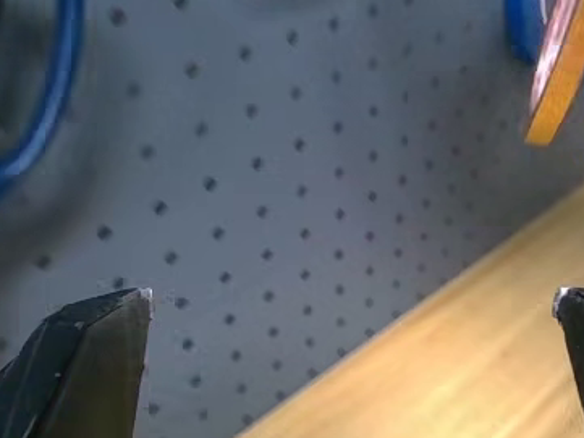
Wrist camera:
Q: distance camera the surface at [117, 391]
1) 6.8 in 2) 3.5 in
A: 2)
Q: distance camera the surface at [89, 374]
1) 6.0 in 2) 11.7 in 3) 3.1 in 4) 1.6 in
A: 3)
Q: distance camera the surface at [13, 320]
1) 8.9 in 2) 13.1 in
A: 1)
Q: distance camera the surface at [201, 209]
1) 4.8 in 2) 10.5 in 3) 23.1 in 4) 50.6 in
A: 2)
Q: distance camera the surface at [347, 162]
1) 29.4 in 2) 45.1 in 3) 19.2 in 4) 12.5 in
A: 4)
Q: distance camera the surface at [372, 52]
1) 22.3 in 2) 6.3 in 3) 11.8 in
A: 3)
